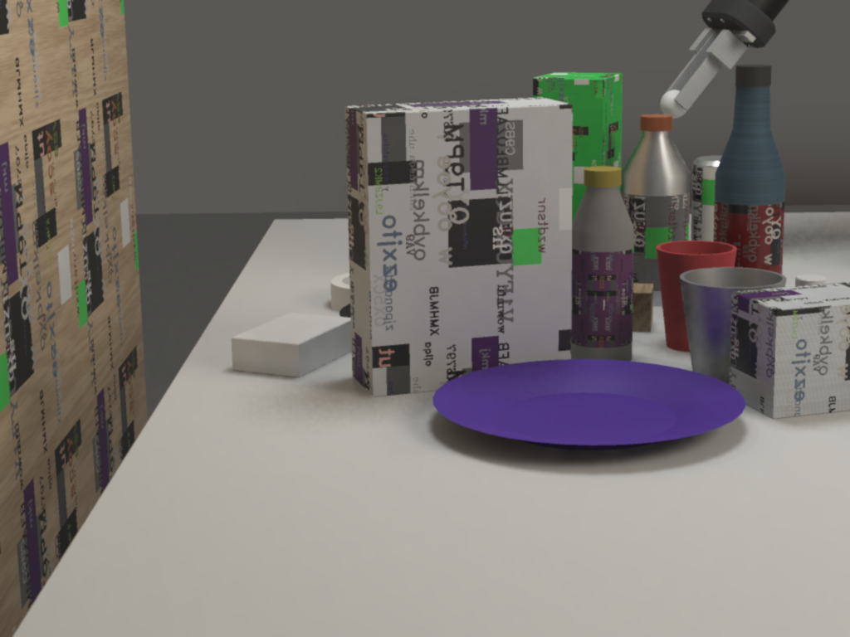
estimated depth of the bottle near (x=602, y=270) - 1.27 metres
camera distance the ball near (x=671, y=104) minus the box near (x=291, y=344) - 0.39 metres
nearer the camera, the spot at (x=447, y=574) or the spot at (x=642, y=165) - the spot at (x=447, y=574)
lens-to-spot at (x=550, y=348) distance - 1.25 metres
the spot at (x=844, y=400) observed depth - 1.15 metres
